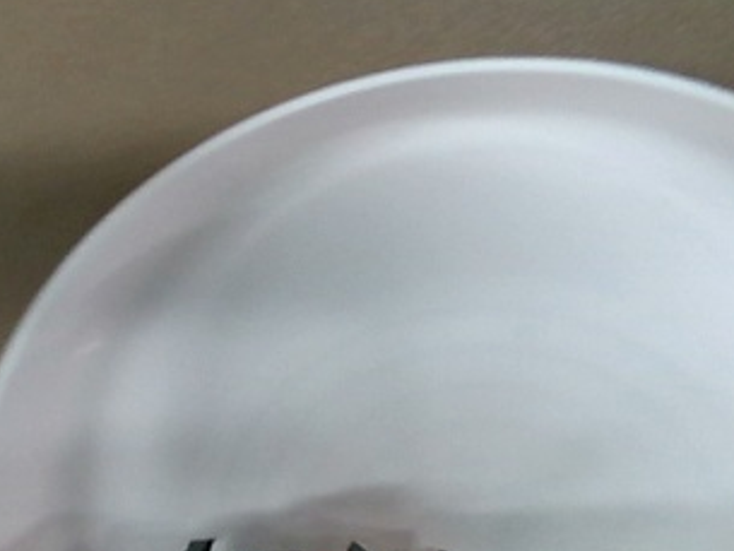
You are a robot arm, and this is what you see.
**So how far away from us is the spot at (427, 441) in this picture?**
~162 millimeters

**The pink plate located at (549, 340) — depth?**
~158 millimeters

**I'd like the distance from the camera to the spot at (227, 467).**
~164 millimeters

**Let me know the depth of the spot at (463, 422).**
~161 millimeters

**So how far is the pink plate located at (549, 340) from the spot at (196, 179)?**
~64 millimeters

